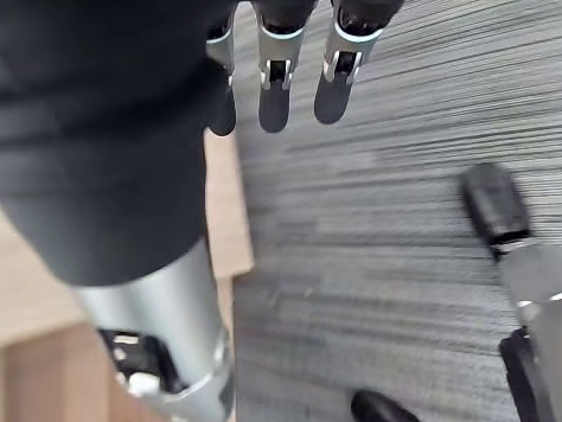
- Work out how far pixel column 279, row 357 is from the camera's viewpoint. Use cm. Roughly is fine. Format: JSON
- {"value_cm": 72}
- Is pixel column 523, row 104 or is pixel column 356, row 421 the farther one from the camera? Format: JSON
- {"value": "pixel column 356, row 421"}
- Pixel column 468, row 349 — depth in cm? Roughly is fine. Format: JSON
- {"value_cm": 57}
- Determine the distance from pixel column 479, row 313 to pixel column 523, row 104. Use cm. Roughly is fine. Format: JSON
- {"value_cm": 30}
